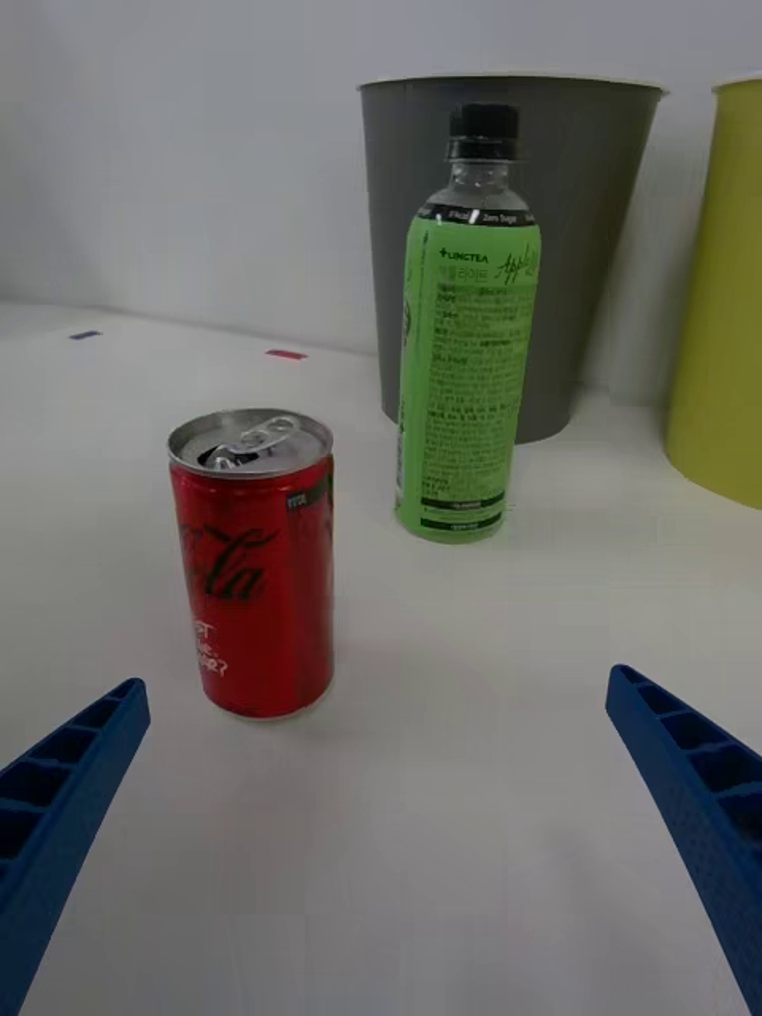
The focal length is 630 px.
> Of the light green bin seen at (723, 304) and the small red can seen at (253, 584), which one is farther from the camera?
light green bin
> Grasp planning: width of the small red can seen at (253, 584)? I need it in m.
0.048
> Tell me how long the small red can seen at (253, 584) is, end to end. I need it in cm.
11.0
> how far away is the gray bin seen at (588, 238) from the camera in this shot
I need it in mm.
391
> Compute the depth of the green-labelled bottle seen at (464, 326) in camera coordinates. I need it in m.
0.280
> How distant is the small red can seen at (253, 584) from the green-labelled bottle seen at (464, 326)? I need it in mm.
157
